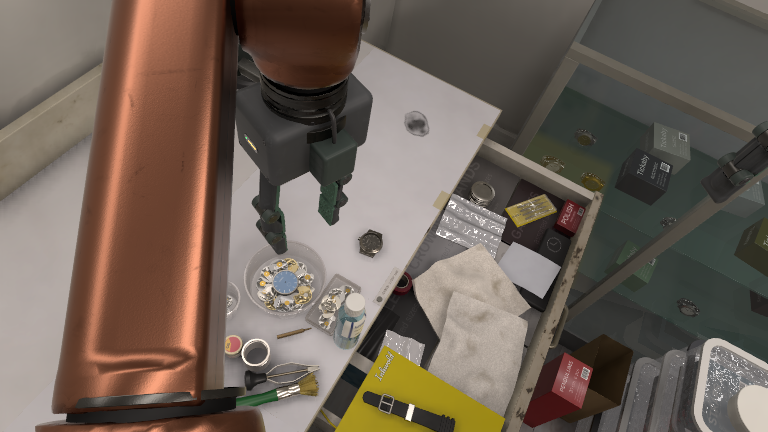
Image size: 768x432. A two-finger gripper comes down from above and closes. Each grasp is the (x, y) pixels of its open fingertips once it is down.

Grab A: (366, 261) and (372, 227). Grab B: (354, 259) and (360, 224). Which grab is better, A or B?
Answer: A

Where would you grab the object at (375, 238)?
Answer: [[365, 260], [374, 227]]

